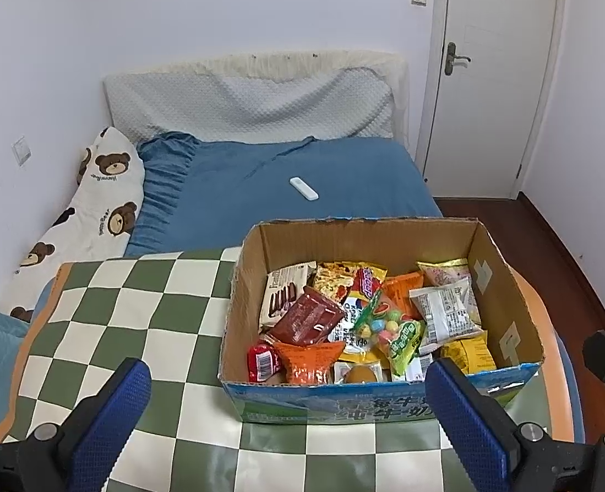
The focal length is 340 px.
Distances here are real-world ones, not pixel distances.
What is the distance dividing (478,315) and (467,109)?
170.4cm

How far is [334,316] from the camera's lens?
0.411m

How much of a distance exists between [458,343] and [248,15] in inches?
62.51

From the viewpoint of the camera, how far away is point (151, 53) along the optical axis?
1.367 m

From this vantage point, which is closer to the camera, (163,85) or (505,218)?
(163,85)

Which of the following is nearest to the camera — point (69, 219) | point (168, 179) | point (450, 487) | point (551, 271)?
point (450, 487)

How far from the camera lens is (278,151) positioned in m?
1.548

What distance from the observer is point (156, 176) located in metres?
1.387

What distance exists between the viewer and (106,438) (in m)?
0.065

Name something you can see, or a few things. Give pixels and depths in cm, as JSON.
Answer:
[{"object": "green-and-cream checkered tabletop", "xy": [152, 323], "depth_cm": 45.5}, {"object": "blue bed", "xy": [229, 201], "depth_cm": 128.1}, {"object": "snack-filled box", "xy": [372, 400], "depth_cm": 29.7}, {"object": "dozen crinkly snack packets", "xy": [367, 323], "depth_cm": 40.5}]

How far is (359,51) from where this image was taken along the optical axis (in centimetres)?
145.0

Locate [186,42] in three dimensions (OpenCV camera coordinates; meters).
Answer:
(-0.546, -0.994, 1.359)

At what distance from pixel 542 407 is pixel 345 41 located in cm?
164.3

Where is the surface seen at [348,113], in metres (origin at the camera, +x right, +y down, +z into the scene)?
(0.232, -0.662, 1.596)

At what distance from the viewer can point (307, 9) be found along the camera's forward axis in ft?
4.323

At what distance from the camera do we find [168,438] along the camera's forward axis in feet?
1.102

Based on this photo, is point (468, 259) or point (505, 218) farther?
point (505, 218)

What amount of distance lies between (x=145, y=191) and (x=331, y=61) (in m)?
1.046
